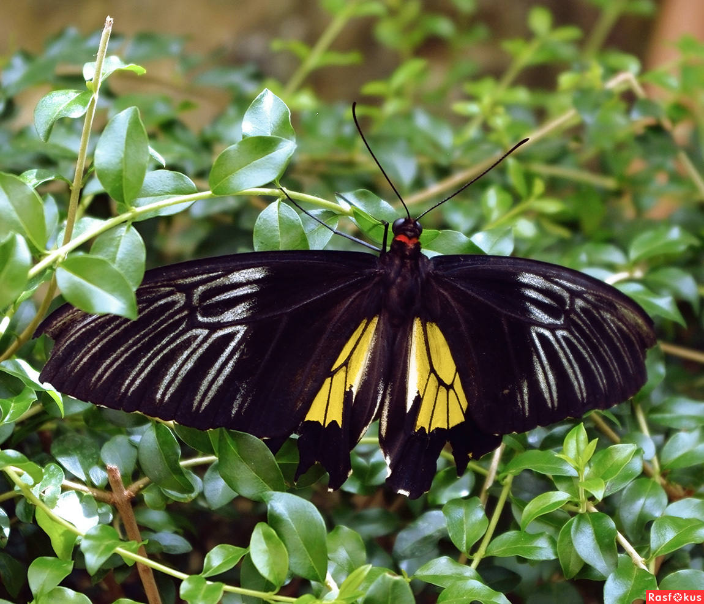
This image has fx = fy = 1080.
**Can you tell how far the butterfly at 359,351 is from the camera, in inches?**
Approximately 10.2 inches.

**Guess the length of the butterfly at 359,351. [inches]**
I make the butterfly at 359,351 about 5.5 inches.

